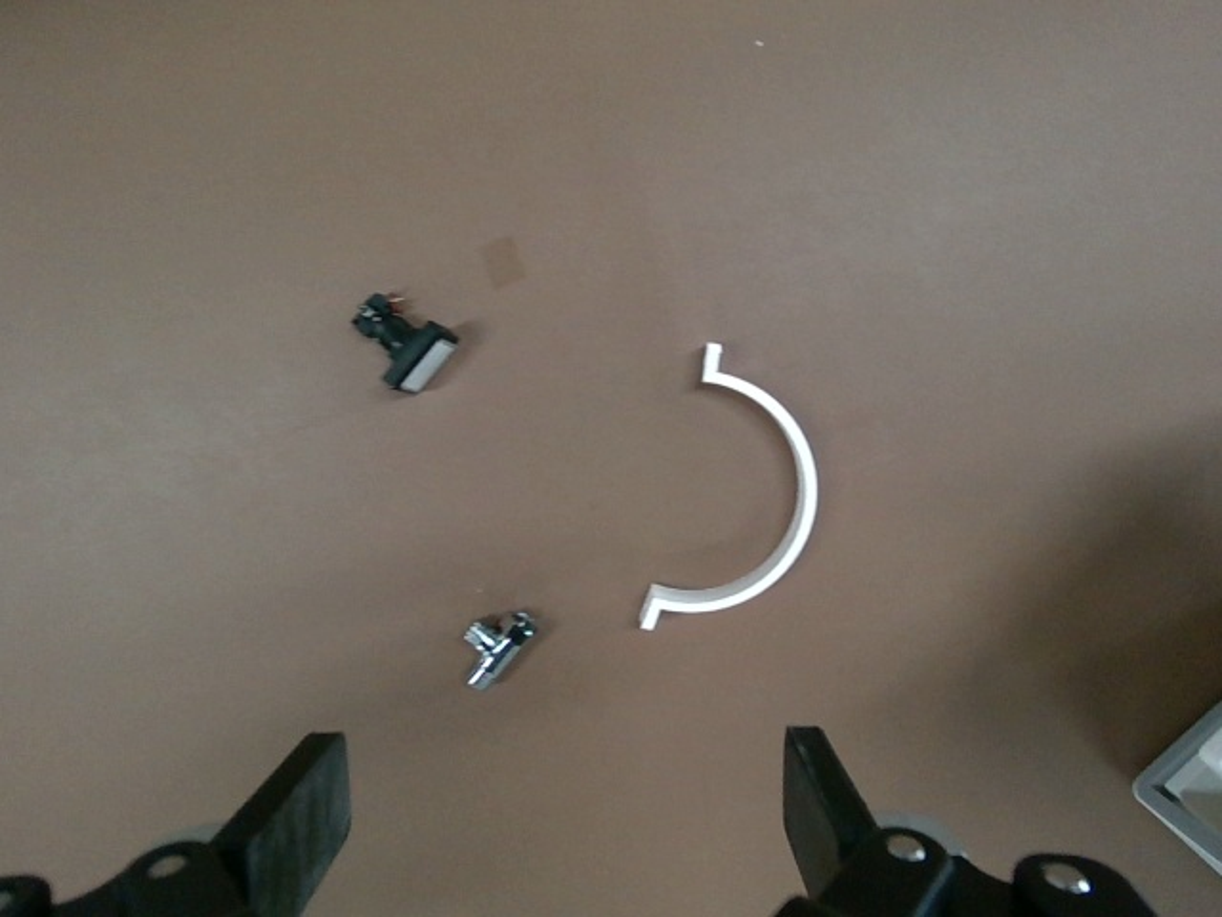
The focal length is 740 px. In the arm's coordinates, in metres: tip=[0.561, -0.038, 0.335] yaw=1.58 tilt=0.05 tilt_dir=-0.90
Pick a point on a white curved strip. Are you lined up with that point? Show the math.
White curved strip: pixel (806, 497)
Spot straight below the gripper: (623, 497)
Offset right in the picture ≈ 0.120 m
Offset up in the picture ≈ 0.001 m
Picture right, in the arm's axes = (cos(yaw), sin(yaw)) = (cos(1.58), sin(1.58)) = (-0.009, 1.000)
Picture up, in the arm's axes = (-sin(yaw), cos(yaw)) = (-1.000, -0.009)
Move = offset right × picture right + offset up × picture up = 0.120 × (-0.009, 1.000) + 0.001 × (-1.000, -0.009) = (-0.002, 0.120) m
New position = tip + move = (0.561, -0.038) + (-0.002, 0.120) = (0.559, 0.082) m
Length of the move = √((-0.002)² + 0.120²) = 0.120 m
Lined up (within 0.02 m)? 0.120 ≥ 0.02, so no
